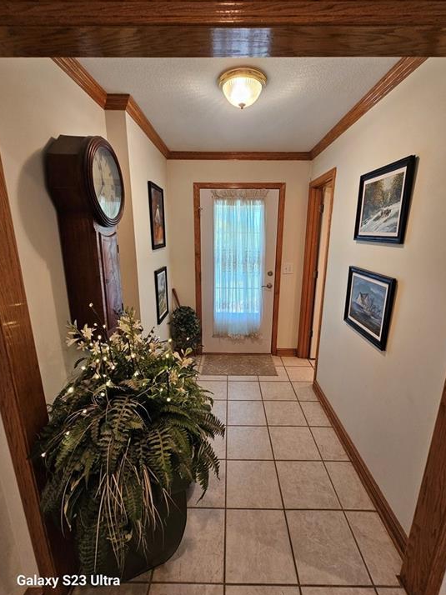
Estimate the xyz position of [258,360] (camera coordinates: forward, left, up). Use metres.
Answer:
(3.18, -0.43, -0.77)

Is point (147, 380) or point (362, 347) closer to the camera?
point (147, 380)

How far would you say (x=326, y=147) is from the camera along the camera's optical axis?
2356mm

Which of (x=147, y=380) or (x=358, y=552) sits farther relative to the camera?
(x=358, y=552)

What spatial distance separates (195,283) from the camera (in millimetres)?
3143

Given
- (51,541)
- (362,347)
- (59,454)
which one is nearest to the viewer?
(59,454)

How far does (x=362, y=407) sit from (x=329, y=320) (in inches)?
30.3

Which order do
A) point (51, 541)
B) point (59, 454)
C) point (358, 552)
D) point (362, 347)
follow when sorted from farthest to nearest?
point (362, 347) → point (358, 552) → point (51, 541) → point (59, 454)

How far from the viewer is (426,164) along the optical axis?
1154 mm

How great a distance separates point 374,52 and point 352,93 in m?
1.10

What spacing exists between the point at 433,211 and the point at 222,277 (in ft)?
7.18

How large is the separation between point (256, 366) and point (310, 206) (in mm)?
1920

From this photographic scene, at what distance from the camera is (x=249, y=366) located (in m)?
3.04

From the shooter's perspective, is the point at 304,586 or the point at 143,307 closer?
the point at 304,586

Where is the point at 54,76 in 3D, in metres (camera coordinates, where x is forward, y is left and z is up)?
(1.18, 0.76, 0.99)

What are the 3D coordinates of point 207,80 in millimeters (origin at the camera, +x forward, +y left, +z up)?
(1460, 83, 1217)

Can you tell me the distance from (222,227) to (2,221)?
2.29m

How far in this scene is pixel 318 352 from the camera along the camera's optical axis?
8.25ft

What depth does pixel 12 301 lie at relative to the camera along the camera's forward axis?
2.81ft

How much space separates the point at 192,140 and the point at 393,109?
1670mm

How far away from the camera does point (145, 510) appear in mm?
917

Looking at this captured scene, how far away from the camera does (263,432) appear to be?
202 centimetres

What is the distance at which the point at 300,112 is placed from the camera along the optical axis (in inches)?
73.2
